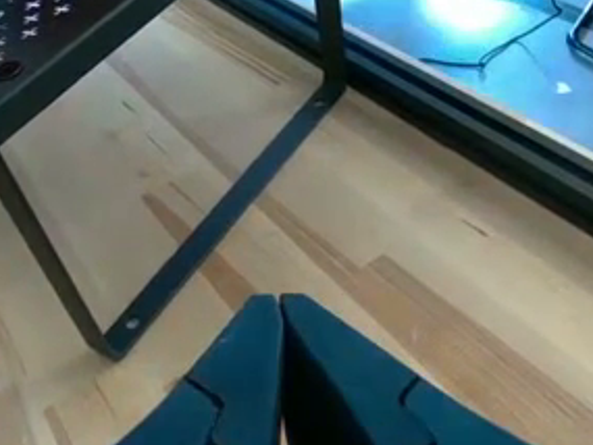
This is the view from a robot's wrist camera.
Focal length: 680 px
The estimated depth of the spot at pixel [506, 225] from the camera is 313mm.
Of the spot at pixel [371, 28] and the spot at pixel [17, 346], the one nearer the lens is the spot at pixel [17, 346].
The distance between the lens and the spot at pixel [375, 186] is 342mm.
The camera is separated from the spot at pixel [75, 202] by 366mm.
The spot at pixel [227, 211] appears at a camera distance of 343mm.
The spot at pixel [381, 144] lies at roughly 363mm from the camera.
